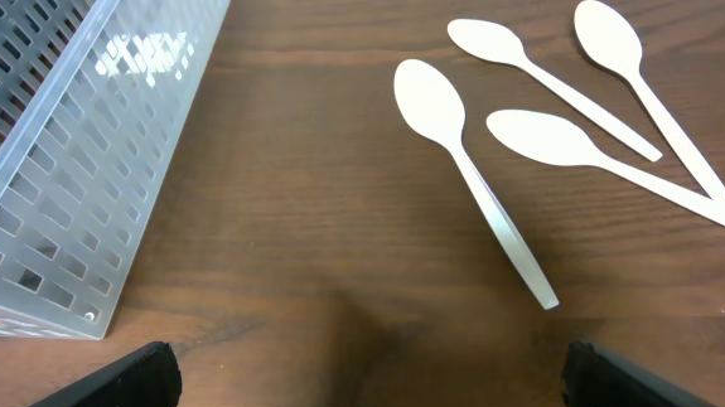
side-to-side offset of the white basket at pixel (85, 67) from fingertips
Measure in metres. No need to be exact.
Left: 0.12 metres
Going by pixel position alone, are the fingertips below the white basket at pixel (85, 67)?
Yes
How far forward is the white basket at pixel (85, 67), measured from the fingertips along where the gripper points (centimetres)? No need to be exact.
Roughly 12 centimetres
